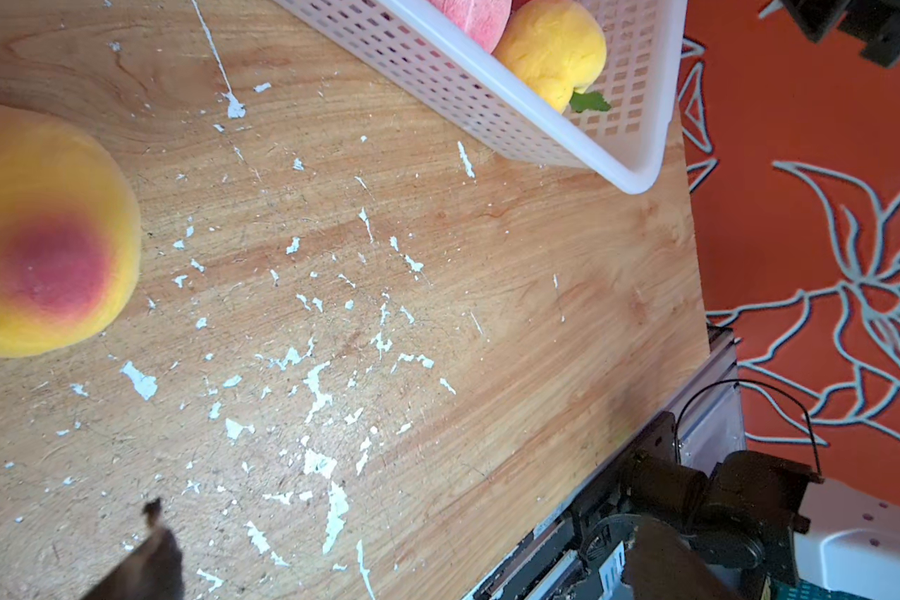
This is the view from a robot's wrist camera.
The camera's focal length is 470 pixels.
If the peach near (4, 196) must end up exactly halfway across the photo, which way does it travel, left or right?
A) right
B) left
Answer: A
Which way, right or left, is the correct direction to pan the camera to centre the peach near (4, 196)?
A) right
B) left
Answer: B
